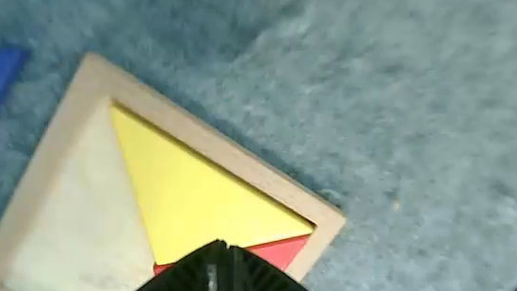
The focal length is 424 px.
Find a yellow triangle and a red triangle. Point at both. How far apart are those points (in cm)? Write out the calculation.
Yellow triangle: at (198, 191), depth ≈ 17.2 cm
Red triangle: at (279, 252), depth ≈ 18.2 cm
Difference in the image plane ≈ 4.3 cm
Depth difference = 18.2 - 17.2 = 1.0 cm
Straight-line distance = √(difference in the image plane² + depth difference²) = √(4.3² + 1.0²) = 4.4 cm
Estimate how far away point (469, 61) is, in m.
0.169
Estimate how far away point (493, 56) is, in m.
0.169
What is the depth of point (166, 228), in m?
0.176
